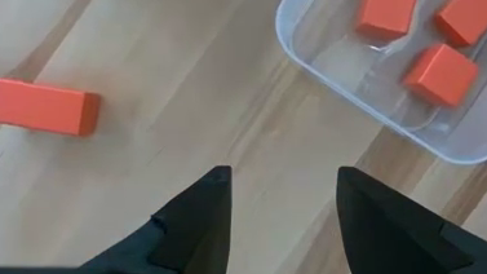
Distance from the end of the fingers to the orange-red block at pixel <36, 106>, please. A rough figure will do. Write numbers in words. Twenty-two centimetres.
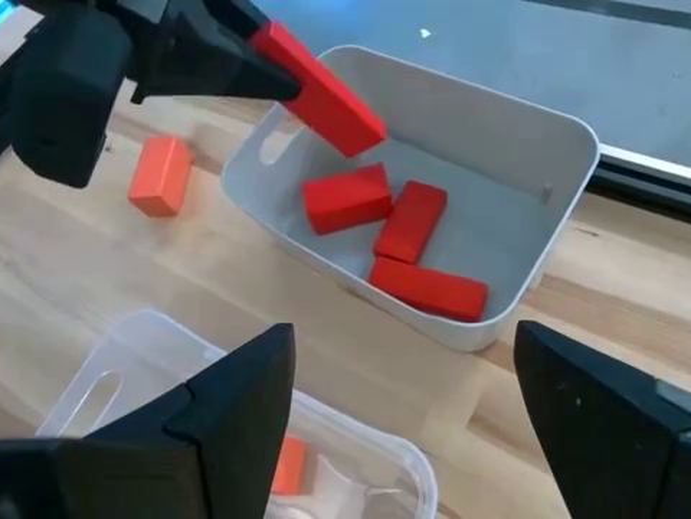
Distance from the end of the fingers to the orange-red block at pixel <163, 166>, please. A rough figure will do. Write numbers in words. Thirty-four centimetres.
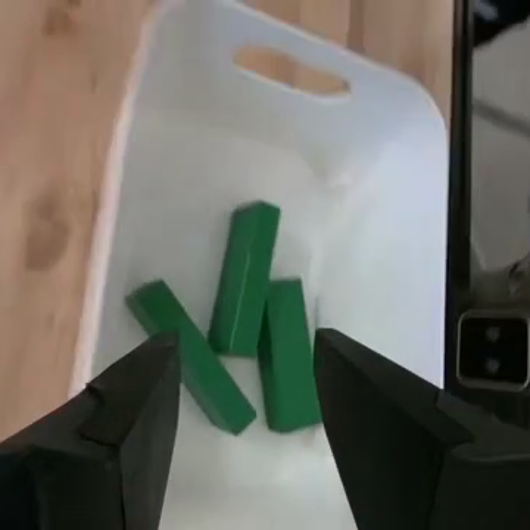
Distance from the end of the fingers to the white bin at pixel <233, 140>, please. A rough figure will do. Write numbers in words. Seventeen centimetres.
